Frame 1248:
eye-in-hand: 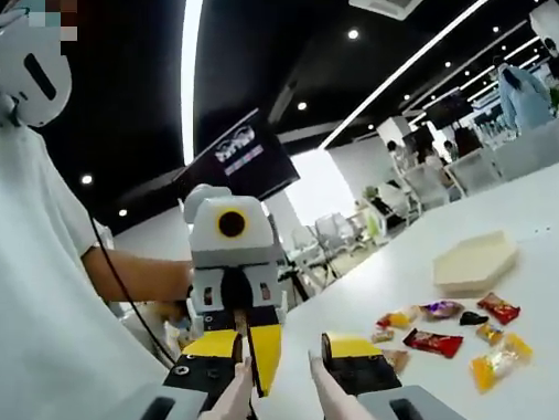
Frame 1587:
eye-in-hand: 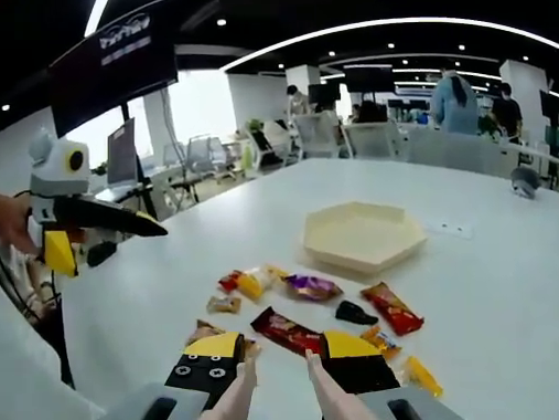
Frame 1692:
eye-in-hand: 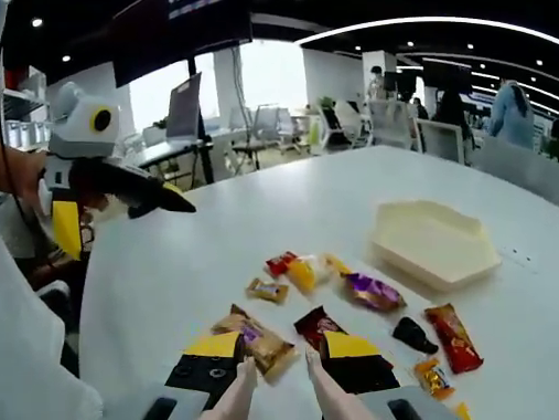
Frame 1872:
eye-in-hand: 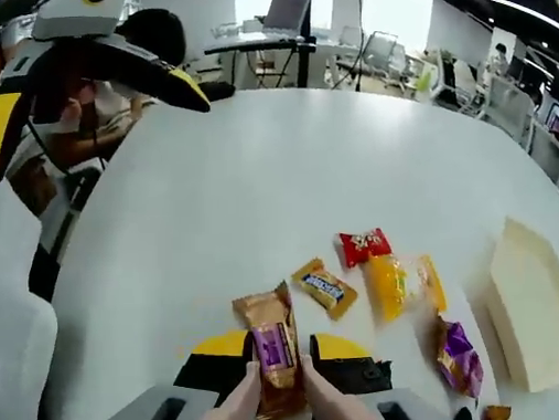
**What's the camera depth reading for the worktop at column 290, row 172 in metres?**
0.25

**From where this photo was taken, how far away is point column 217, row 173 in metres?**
0.24

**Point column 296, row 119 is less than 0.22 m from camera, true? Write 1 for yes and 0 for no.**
0

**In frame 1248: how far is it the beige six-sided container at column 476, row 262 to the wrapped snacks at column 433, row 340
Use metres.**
0.24

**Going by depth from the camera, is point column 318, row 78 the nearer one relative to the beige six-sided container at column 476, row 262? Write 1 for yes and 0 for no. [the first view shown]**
0

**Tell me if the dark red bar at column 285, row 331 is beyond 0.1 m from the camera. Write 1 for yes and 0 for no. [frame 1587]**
1

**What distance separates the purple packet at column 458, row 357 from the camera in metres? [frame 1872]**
0.10

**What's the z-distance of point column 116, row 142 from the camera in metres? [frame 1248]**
2.45

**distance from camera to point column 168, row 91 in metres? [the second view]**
4.10

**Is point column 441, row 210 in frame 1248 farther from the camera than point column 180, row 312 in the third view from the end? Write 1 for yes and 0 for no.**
1

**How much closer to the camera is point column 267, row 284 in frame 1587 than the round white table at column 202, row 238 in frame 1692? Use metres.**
0.07

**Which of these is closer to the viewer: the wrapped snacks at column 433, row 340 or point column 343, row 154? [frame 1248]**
wrapped snacks at column 433, row 340

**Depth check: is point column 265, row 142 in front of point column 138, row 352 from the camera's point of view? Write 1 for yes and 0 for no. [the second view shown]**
0

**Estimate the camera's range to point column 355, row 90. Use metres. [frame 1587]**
2.49

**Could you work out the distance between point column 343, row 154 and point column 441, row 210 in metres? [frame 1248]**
5.17

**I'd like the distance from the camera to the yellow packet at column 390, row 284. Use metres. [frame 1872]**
0.14

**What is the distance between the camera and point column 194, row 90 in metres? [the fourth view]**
0.16

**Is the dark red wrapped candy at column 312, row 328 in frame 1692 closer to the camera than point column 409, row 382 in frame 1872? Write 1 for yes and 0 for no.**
0

